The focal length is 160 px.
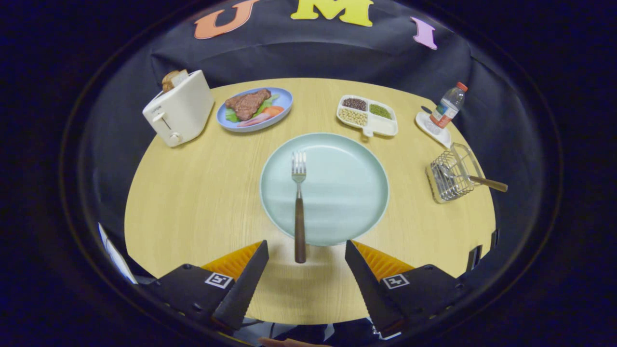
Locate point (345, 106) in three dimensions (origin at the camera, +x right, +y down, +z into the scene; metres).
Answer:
(0.086, -0.208, 0.363)

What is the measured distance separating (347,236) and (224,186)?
0.23 m

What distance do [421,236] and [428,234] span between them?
2.0 cm

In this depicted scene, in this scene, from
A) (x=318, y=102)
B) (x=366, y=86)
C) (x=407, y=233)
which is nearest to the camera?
(x=407, y=233)

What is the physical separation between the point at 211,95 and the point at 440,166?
0.66 metres

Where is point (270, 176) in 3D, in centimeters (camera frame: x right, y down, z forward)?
(-6.9, 0.1, 24.6)

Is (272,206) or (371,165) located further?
(371,165)

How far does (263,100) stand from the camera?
0.35 metres

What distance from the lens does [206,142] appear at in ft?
1.00

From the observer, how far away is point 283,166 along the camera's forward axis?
10.42 inches

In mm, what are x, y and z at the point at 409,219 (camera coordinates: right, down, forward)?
(175, 90, 230)

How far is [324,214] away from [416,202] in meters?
0.18

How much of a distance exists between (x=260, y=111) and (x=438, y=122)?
0.51 metres

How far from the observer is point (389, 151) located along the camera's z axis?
31.1 centimetres

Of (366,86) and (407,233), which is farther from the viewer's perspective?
(366,86)

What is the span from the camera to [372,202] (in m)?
0.24

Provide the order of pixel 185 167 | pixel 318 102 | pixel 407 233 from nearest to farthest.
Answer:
1. pixel 407 233
2. pixel 185 167
3. pixel 318 102

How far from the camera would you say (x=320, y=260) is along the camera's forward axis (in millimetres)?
195

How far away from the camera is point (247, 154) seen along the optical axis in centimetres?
28.9

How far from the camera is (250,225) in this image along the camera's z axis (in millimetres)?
217

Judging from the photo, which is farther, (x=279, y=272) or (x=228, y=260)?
(x=279, y=272)

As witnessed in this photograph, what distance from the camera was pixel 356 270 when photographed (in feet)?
0.34

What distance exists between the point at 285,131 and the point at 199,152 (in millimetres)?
217
